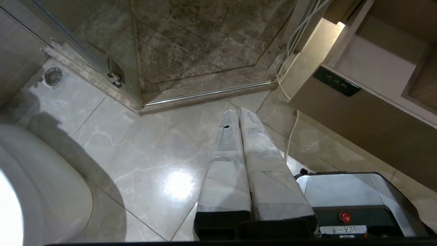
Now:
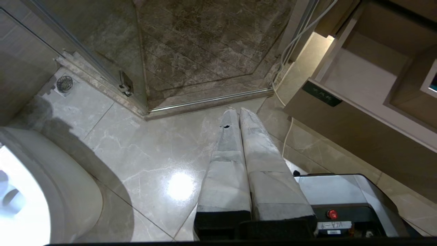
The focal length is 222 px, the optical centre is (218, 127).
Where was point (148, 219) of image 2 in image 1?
[142, 222]
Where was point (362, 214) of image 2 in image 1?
[378, 218]
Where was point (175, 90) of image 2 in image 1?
[172, 82]
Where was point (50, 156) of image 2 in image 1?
[33, 153]
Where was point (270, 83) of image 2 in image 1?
[274, 75]
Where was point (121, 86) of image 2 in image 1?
[109, 75]
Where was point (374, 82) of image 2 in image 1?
[390, 72]
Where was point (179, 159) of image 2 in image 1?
[175, 157]
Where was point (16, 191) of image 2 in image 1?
out of view
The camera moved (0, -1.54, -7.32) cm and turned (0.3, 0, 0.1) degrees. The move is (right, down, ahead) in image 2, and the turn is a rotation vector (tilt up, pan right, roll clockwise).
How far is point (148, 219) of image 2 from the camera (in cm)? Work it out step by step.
In image 1: (142, 222)
Lens distortion: small
Without the rotation = (142, 222) rotated by (-0.3, 0, -0.1) degrees = (142, 224)
Disparity in x = 142 - 148 = -6 px, too small to triangulate
Depth ≈ 92.5 cm
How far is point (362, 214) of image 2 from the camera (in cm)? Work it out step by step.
In image 1: (378, 218)
Lens distortion: small
Without the rotation = (378, 218) rotated by (-0.3, 0, -0.1) degrees = (379, 219)
Disparity in x = 379 - 362 = 17 px
Pixels from centre = 379 - 218 = 161 px
Depth = (focal length · move right - pixels from centre · move ahead) / disparity = (222 · 0 - 161 · (-7.32)) / 17 = (0 - (-1178.52)) / 17 = 1178.52 / 17 = 69.3 cm
